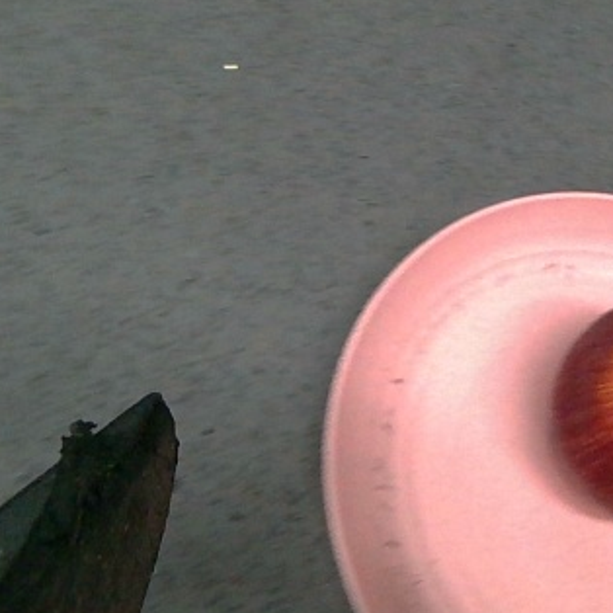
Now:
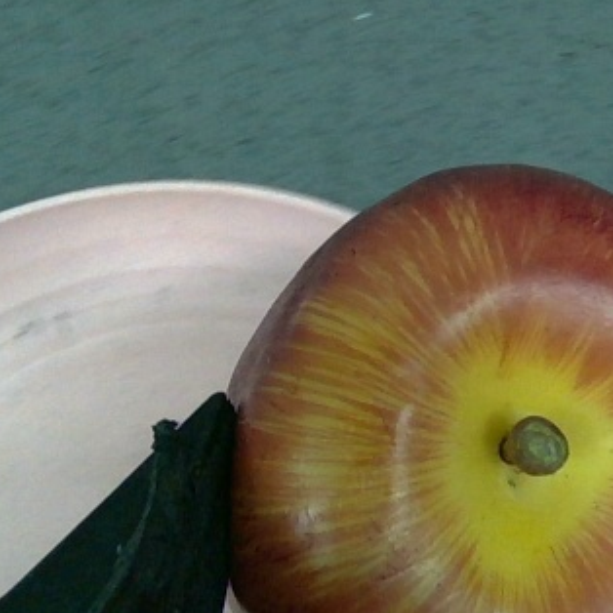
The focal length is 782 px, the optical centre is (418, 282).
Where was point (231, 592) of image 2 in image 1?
on the gripper
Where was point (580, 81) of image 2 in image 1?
out of view
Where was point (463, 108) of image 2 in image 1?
out of view
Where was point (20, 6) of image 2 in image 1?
[552, 79]
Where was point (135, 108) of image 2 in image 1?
out of view
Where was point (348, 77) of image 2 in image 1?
out of view
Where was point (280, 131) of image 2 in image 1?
out of view
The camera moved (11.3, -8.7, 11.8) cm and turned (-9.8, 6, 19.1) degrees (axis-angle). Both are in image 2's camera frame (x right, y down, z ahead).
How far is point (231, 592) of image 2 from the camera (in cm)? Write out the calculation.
Match in image 1: it moves with the camera, so can't triangulate
Depth by eye: about 9.3 cm
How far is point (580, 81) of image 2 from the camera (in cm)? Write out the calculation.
Match in image 1: out of view, so can't triangulate
Depth by eye: about 28.3 cm
